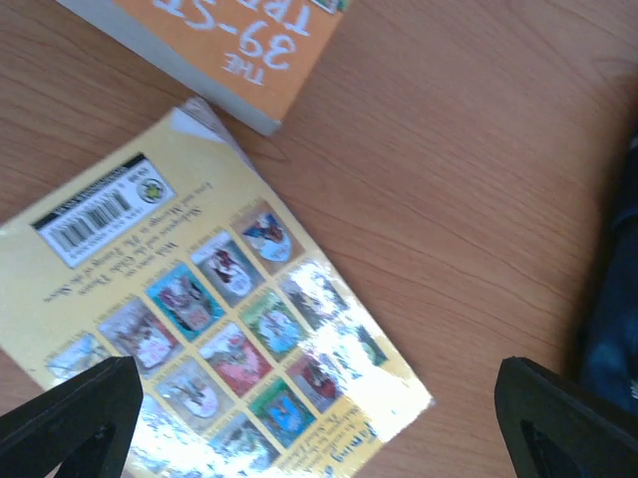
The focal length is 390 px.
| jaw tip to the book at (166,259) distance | 0.11 metres |
